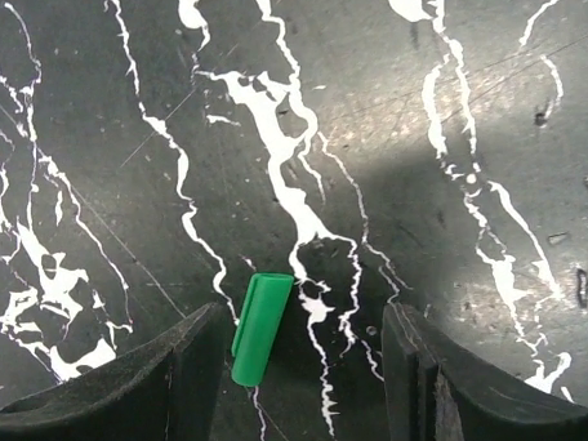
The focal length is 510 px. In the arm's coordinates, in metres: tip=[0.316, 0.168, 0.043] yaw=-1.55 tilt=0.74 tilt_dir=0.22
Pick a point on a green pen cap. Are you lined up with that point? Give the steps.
Green pen cap: pixel (268, 293)
Where the gripper would land if lowered straight down: (320, 291)
Error right in the image ≈ -0.016 m
Error up in the image ≈ 0.001 m
Image right, in the arm's axes = (cos(yaw), sin(yaw)) = (cos(-1.55), sin(-1.55)) = (0.021, -1.000)
Image up, in the arm's axes = (-sin(yaw), cos(yaw)) = (1.000, 0.021)
Move = error right × image right + error up × image up = -0.016 × (0.021, -1.000) + 0.001 × (1.000, 0.021) = (0.001, 0.016) m
Goal = tip + move = (0.316, 0.168) + (0.001, 0.016) = (0.317, 0.184) m
Distance to move = √(0.001² + 0.016²) = 0.016 m
Lined up (within 0.02 m)? 0.016 < 0.02, so yes
